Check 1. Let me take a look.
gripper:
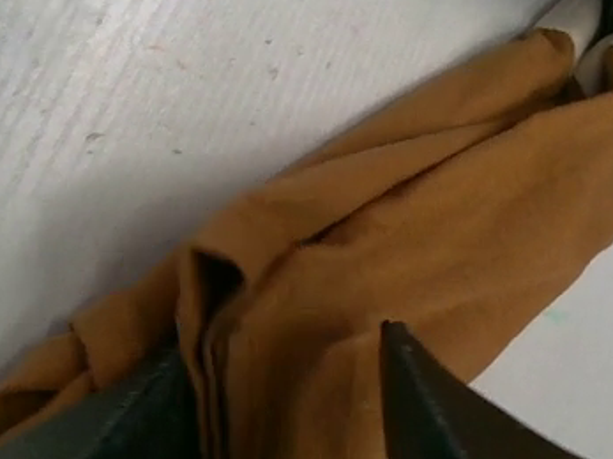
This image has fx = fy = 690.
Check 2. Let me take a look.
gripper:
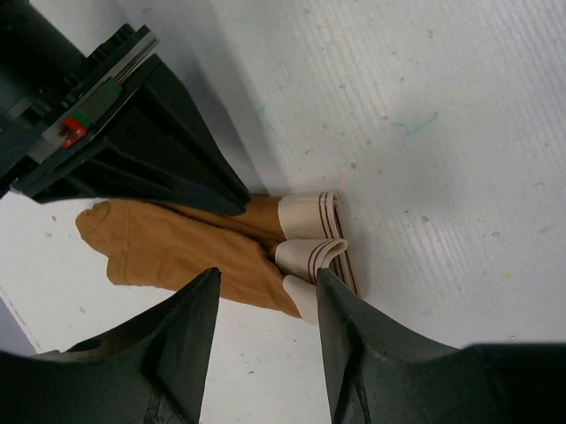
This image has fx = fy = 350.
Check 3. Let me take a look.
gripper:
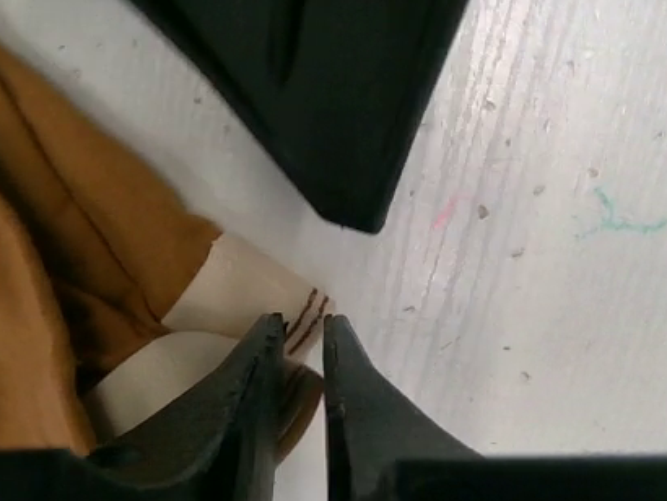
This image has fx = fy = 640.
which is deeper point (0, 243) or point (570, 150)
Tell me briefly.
Between point (570, 150) and point (0, 243), the one that lies farther from the camera is point (570, 150).

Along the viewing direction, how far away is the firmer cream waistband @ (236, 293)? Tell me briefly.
The z-distance from the camera to the firmer cream waistband @ (236, 293) is 152 mm.

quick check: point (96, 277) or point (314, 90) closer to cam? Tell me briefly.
Of point (314, 90) and point (96, 277), the one nearer the lens is point (314, 90).

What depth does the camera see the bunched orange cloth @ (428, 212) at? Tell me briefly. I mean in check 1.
The camera sees the bunched orange cloth @ (428, 212) at a depth of 167 mm.

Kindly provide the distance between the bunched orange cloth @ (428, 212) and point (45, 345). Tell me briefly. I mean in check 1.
distance from the bunched orange cloth @ (428, 212) to point (45, 345) is roughly 90 mm

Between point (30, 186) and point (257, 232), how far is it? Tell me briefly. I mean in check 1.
Taking depth into account, point (257, 232) and point (30, 186) are 43 mm apart.

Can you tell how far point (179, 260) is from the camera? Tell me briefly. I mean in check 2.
Point (179, 260) sits 260 mm from the camera.

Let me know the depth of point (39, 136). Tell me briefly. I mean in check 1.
Point (39, 136) lies at roughly 123 mm from the camera.

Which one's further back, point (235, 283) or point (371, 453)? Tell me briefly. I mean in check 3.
Seen from the camera, of point (235, 283) and point (371, 453) the further one is point (235, 283).

